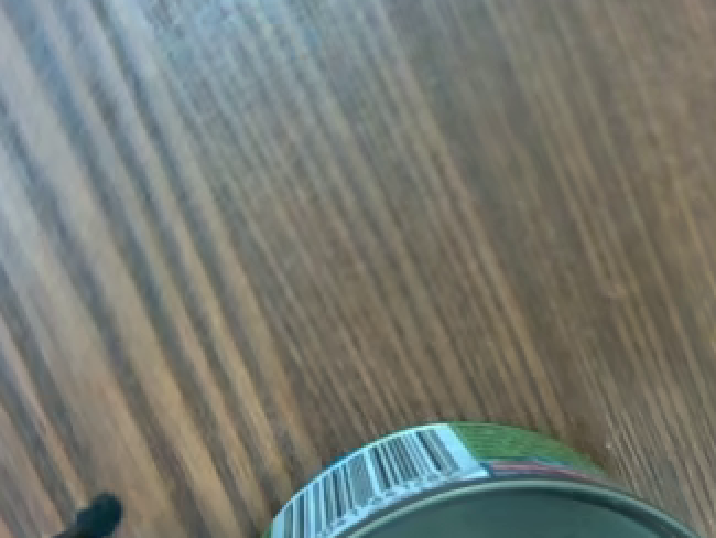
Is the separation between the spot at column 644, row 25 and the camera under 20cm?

Yes.

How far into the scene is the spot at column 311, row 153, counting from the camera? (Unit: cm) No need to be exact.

11cm.

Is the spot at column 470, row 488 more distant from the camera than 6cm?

Yes.

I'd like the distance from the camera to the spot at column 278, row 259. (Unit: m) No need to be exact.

0.11m.

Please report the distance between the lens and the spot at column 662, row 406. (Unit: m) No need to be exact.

0.12m.

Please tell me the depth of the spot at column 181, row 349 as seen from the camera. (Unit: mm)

113mm.

